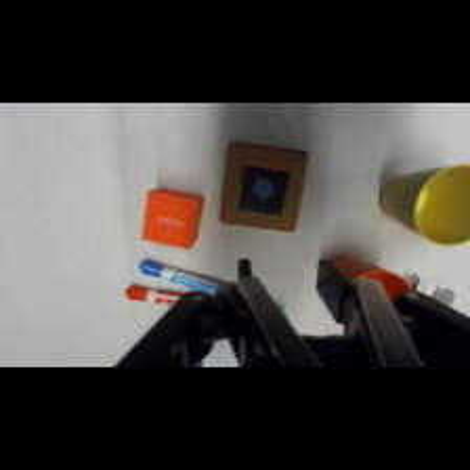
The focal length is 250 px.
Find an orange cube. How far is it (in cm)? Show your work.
Position in the image: (173, 217)
Opposite edges: (166, 245), (176, 191)
Apparent size = √((176 - 166)² + (245 - 191)²) = 55 px
True size ≈ 6.1 cm
Distance = focal length × true size / apparent size = 250 × 6.1 / 55 = 27.7 cm
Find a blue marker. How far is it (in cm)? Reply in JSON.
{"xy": [179, 275], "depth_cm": 33.8}
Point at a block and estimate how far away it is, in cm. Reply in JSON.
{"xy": [265, 187], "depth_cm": 28.7}
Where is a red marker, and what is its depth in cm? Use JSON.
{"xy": [152, 294], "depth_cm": 34.4}
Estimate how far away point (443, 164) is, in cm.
31.8
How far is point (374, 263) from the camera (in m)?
0.347
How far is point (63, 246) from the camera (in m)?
0.340
